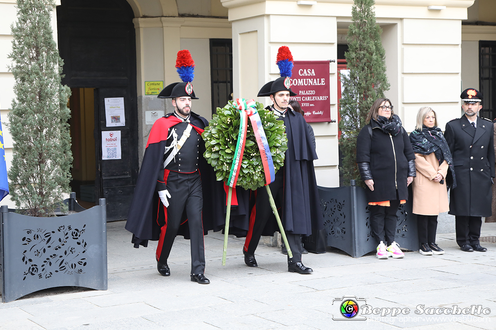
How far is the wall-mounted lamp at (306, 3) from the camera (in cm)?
810.2
